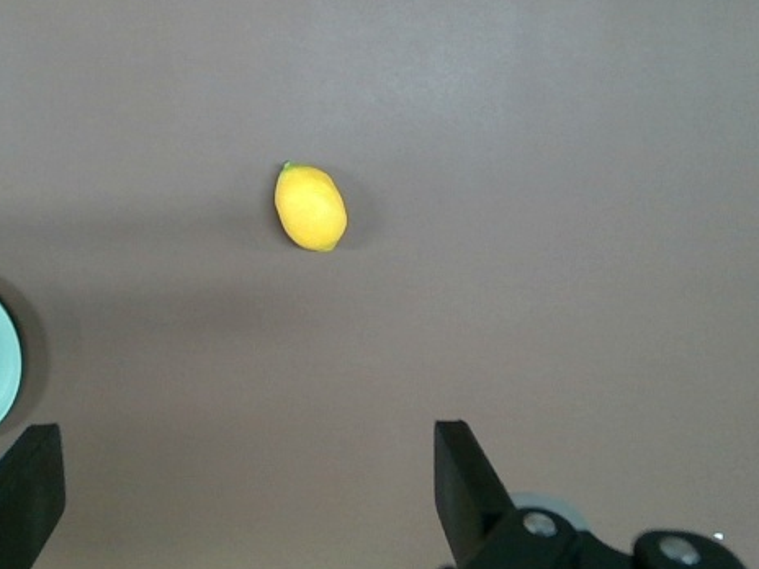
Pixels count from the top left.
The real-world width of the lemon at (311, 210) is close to 6.4 centimetres.
